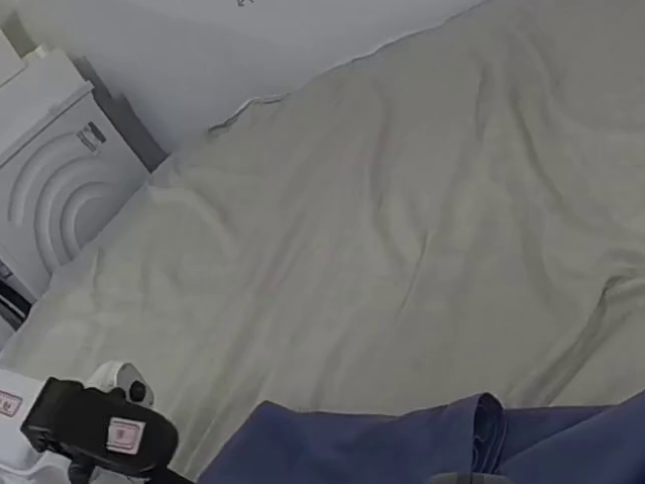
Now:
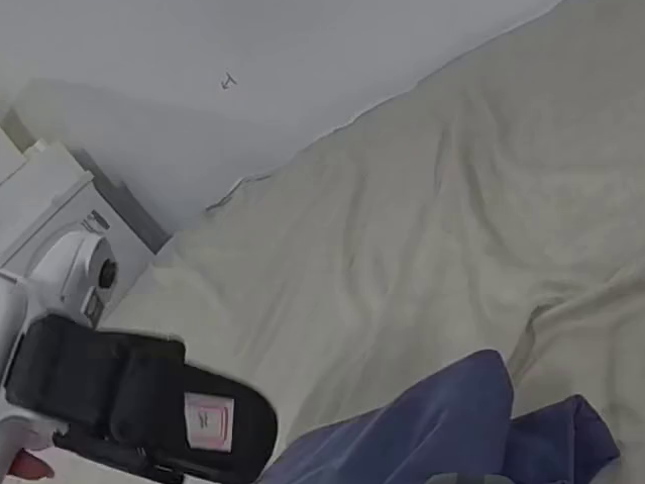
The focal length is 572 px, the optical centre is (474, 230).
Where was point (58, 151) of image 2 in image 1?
[58, 58]
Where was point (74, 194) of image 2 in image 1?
[71, 104]
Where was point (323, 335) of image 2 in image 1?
[349, 279]
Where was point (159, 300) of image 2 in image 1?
[154, 223]
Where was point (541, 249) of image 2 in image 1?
[609, 212]
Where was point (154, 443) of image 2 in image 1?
moved
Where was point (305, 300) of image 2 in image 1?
[326, 237]
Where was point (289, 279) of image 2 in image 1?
[306, 212]
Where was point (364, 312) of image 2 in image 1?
[399, 259]
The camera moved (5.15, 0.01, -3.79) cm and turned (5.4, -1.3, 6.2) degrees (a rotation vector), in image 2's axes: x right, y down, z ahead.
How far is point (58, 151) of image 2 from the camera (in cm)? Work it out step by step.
Match in image 1: (58, 58)
Lens distortion: too large to triangulate
Depth ~ 148.9 cm
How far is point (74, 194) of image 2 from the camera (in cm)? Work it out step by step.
Match in image 1: (71, 104)
Lens distortion: too large to triangulate
Depth ~ 145.6 cm
